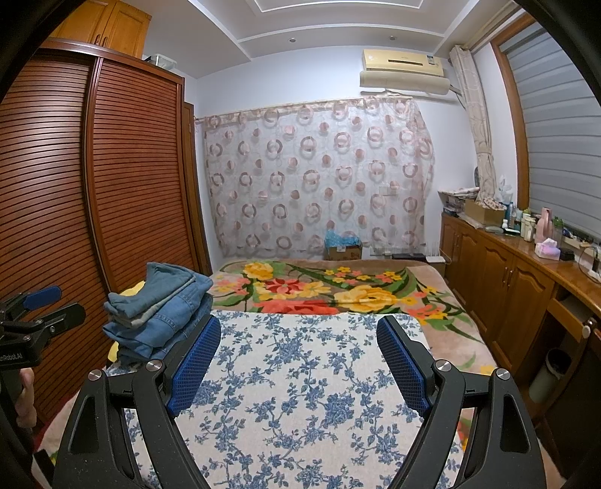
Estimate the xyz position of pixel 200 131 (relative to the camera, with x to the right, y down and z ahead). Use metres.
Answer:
(-1.047, -1.393, 2.165)

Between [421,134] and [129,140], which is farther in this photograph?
[421,134]

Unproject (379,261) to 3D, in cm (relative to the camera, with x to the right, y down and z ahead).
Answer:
(58.2, 0.9, 160.2)

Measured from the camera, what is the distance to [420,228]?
206.0cm

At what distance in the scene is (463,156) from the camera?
1.744 m

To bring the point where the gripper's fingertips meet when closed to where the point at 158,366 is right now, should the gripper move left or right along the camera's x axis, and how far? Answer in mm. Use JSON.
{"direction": "left", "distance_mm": 60}

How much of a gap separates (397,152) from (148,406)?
2336 millimetres

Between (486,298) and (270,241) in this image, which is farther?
(270,241)

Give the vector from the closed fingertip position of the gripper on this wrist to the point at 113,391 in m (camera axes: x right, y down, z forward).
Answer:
(-0.078, 0.019, -0.064)

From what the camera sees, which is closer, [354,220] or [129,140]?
[129,140]

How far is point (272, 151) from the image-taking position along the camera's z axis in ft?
7.007

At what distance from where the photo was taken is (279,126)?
80.39 inches

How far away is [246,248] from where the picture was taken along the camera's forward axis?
2520 millimetres

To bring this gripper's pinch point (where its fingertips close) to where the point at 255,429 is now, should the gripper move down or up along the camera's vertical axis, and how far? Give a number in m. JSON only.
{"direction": "down", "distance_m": 0.218}

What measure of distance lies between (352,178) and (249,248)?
1.271 m

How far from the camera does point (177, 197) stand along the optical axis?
1304mm

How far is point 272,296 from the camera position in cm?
121.5

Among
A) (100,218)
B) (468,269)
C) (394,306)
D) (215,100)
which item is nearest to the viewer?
(100,218)

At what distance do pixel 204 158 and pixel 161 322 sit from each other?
7.576 ft

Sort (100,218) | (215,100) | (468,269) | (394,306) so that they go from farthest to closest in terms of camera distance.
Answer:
(215,100)
(468,269)
(394,306)
(100,218)

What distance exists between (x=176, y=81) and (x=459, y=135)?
2.456 metres

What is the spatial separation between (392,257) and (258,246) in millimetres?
1352

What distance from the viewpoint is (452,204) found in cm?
180.6

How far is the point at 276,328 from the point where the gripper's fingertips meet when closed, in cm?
43.1

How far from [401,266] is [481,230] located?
28.28 inches

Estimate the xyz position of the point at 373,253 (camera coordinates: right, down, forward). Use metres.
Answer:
(0.749, -0.064, 2.238)

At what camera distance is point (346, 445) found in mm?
250
